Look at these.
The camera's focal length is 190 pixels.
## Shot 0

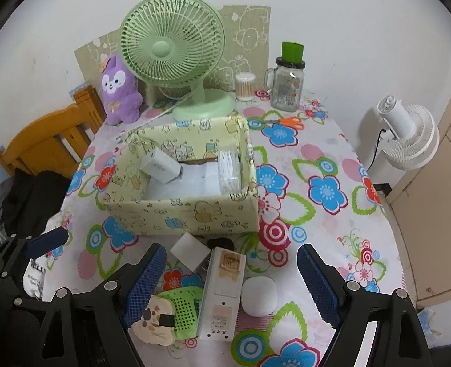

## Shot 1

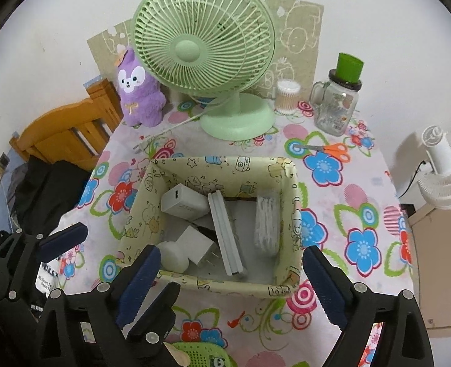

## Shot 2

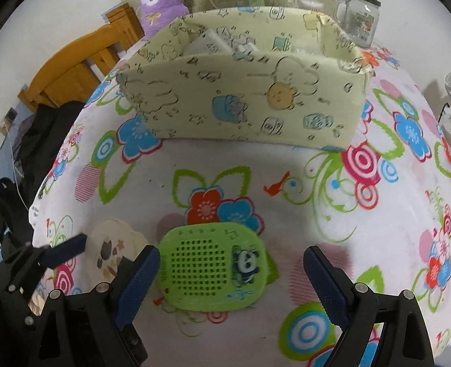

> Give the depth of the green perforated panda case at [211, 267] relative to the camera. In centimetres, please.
Around 13.7 cm.
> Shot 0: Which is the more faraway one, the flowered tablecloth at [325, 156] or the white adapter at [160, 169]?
The flowered tablecloth.
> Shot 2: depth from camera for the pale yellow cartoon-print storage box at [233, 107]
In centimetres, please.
Around 13.9 cm.
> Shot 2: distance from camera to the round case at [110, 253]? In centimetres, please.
Around 13.1 cm.
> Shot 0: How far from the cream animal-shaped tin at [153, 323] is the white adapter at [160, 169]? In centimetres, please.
Around 23.4 cm.
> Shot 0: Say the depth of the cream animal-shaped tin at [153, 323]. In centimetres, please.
Around 18.4 cm.
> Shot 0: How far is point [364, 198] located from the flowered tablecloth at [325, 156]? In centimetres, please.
Around 12.1 cm.
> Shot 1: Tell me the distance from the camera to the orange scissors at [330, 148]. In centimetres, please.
Around 35.5 cm.
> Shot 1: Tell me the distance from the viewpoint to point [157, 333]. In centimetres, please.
Around 7.2 cm.
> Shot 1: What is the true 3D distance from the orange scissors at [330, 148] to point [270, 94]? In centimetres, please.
Around 22.1 cm.
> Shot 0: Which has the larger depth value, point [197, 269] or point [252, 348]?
Point [197, 269].
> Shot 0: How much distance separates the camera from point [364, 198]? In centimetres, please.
Around 29.1 cm.
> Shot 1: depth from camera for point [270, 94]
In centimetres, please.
Around 46.1 cm.
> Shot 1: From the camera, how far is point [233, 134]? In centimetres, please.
Around 38.6 cm.
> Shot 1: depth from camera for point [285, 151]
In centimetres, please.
Around 36.1 cm.
